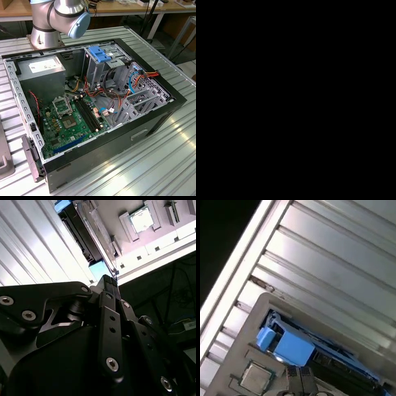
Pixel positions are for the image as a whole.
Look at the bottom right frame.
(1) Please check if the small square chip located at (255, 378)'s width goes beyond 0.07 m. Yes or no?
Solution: No
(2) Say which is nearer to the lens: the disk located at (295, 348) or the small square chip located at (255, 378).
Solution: The disk.
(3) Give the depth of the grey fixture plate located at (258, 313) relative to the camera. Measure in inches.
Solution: About 13.9 in.
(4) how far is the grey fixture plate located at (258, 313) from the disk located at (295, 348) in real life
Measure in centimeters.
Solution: Approximately 15.5 cm.
